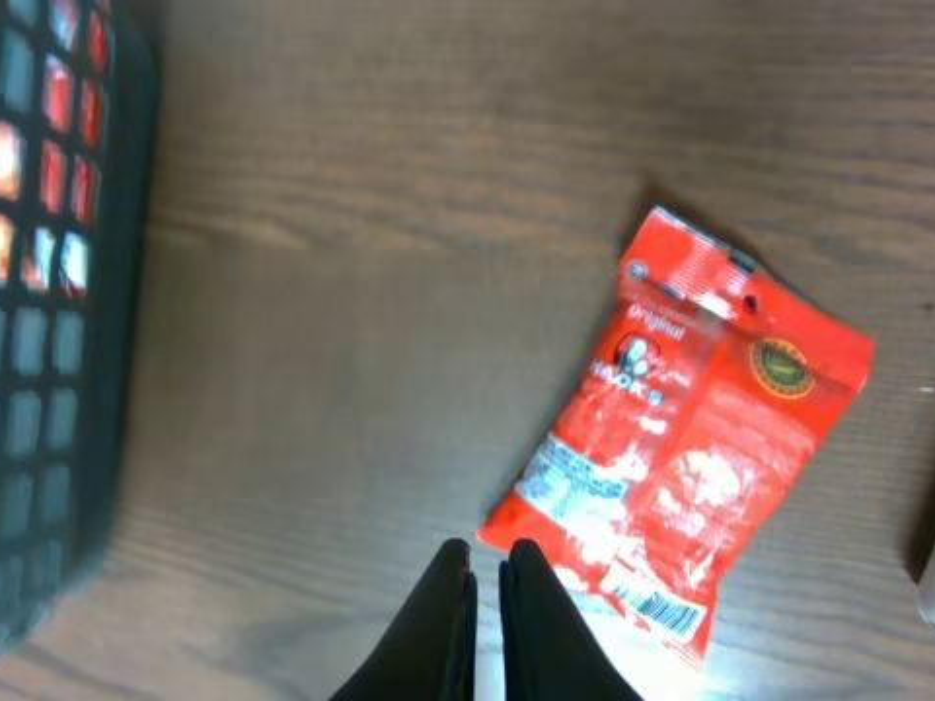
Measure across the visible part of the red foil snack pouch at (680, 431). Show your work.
Real size ≈ 16.0 cm
Opposite edges: (588, 593), (769, 275)
Apparent size = sqrt((769 - 588)^2 + (593 - 275)^2) = 366 px
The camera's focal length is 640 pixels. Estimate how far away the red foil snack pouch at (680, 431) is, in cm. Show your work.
Depth = focal length * real size / apparent size = 640 * 16.0 / 366 = 28.0 cm
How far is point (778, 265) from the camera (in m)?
0.281
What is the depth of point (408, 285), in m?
0.316
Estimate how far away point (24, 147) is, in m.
0.256
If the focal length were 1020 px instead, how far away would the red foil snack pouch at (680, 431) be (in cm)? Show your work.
Depth = focal length * real size / apparent size = 1020 * 16.0 / 366 = 44.6 cm
